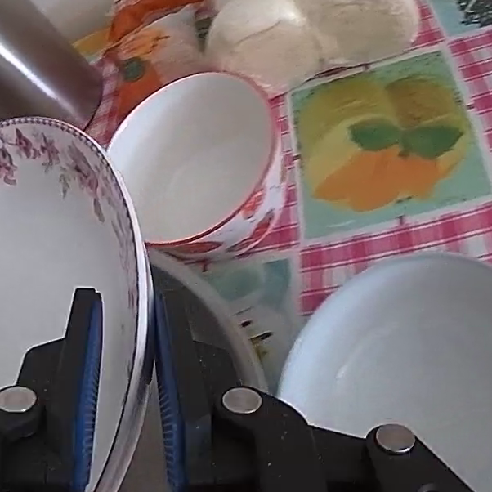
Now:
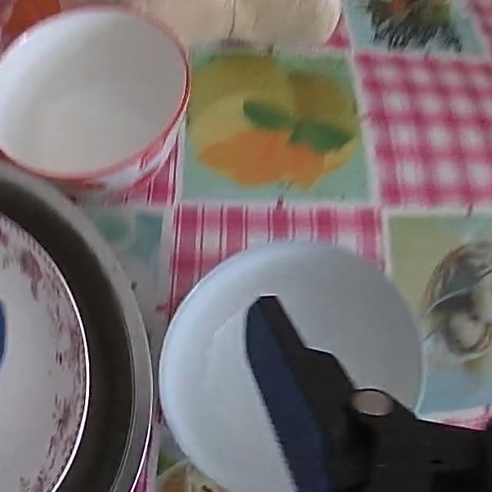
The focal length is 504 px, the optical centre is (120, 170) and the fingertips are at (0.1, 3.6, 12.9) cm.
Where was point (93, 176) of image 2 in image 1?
[203, 238]
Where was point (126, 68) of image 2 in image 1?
[224, 126]
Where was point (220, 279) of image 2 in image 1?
[329, 315]
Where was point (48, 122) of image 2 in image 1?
[167, 196]
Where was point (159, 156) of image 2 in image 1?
[267, 203]
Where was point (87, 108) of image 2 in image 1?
[197, 174]
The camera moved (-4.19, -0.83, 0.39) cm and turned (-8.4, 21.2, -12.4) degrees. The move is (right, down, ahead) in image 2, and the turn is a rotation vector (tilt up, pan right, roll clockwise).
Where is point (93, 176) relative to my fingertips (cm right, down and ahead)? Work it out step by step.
In image 1: (203, 238)
Lens distortion: small
Corrected for the turn = (203, 238) rotated by (8.4, -21.2, 12.4) degrees = (7, 160)
Parallax in x = 7 - 93 = -86 px
Pixels from centre = 7 - 120 = -113 px
Depth = (focal length × move right - pixels from centre × move ahead) / parallax = (504 × (-4.19) - (-113) × 0.39) / (-86) = (-2111.76 - (-44.07)) / (-86) = -2067.69 / (-86) = 24.0 cm
Right of the camera = (x - centre x) × depth / focal length = (93 - 120) × 24.0 / 504 = -1.3 cm
Down from the camera = (y - centre y) × depth / focal length = (176 - 170) × 24.0 / 504 = 0.3 cm
Offset = (right, down, depth) - fingertips = (-1.3, 0.3, 24.0) - (0.1, 3.6, 12.9) = (-1.4, -3.3, 11.1) cm
Between the fingers? no
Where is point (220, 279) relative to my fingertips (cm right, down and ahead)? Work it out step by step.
In image 1: (329, 315)
Lens distortion: too large to triangulate
Estimated depth ≈ 21.1 cm
Right of the camera ≈ 4.3 cm
Down from the camera ≈ 4.7 cm
Offset = (right, down, depth) - fingertips = (4.3, 4.7, 21.1) - (0.1, 3.6, 12.9) = (4.2, 1.1, 8.2) cm
Between the fingers? no
